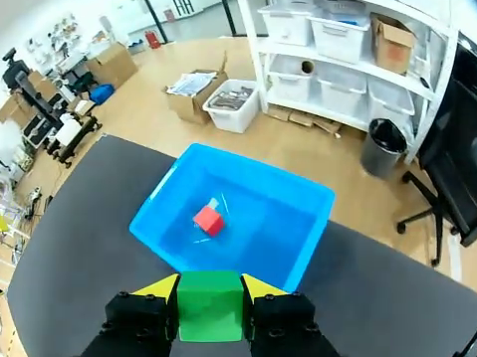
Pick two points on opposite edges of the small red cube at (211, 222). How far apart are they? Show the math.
Real span: about 3.8 cm
Edge pixels: (200, 211), (219, 230)
Apparent span = sqrt((219 - 200)^2 + (230 - 211)^2) = 27 px
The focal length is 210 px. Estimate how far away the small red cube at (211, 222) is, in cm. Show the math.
Distance = focal length * real span / apparent span = 210 * 3.8 / 27 = 29.6 cm
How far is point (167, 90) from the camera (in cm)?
138.9
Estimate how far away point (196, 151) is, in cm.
32.3
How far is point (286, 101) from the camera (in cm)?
123.3
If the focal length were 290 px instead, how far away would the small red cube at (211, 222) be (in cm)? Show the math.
Distance = focal length * real span / apparent span = 290 * 3.8 / 27 = 40.8 cm
